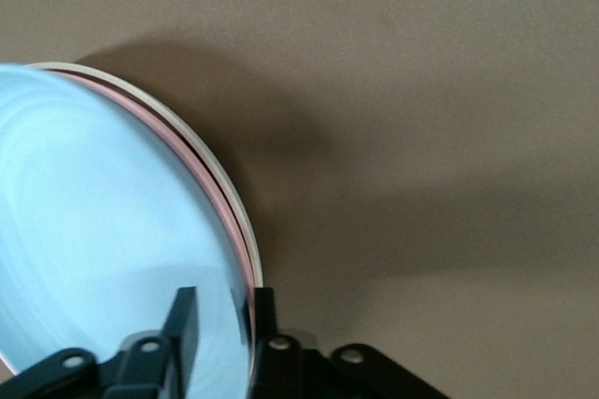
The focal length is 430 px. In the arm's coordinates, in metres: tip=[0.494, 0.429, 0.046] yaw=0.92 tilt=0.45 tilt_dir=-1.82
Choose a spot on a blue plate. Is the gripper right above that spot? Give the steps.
Blue plate: at (74, 220)
Going straight down, the gripper lands at: (265, 259)
Offset right in the picture ≈ -0.095 m
Offset up in the picture ≈ 0.014 m
Picture right, in the arm's axes = (cos(yaw), sin(yaw)) = (cos(0.92), sin(0.92)) = (0.606, 0.796)
Picture up, in the arm's axes = (-sin(yaw), cos(yaw)) = (-0.796, 0.606)
Move = offset right × picture right + offset up × picture up = -0.095 × (0.606, 0.796) + 0.014 × (-0.796, 0.606) = (-0.069, -0.067) m
Target = tip + move = (0.494, 0.429) + (-0.069, -0.067) = (0.425, 0.362) m
Distance to move = √((-0.069)² + (-0.067)²) = 0.096 m
Lined up (within 0.02 m)? 0.096 ≥ 0.02, so no
